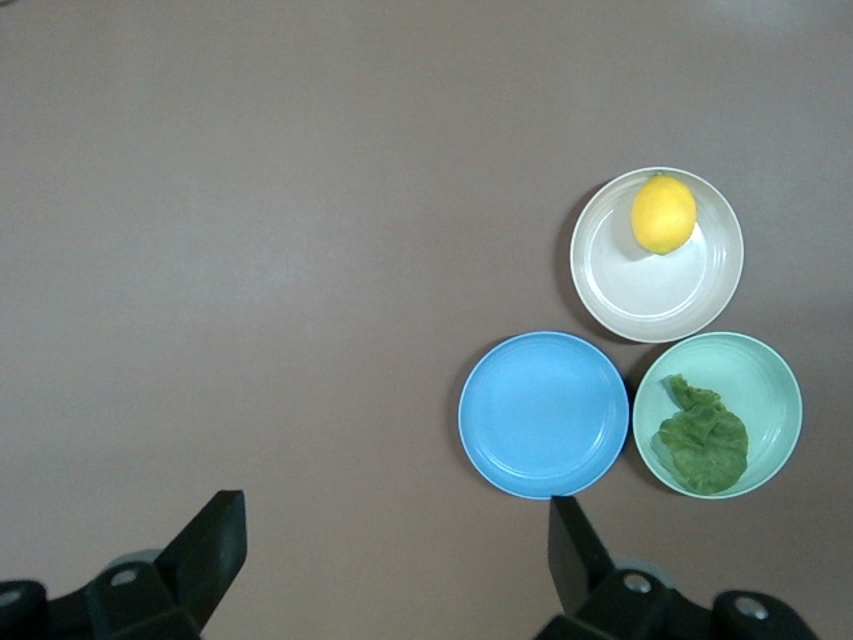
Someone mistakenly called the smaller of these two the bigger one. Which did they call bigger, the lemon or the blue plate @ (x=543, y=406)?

the lemon

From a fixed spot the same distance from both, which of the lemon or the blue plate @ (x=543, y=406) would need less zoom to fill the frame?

the blue plate

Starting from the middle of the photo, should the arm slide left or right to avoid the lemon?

left

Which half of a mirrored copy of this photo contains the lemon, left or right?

left

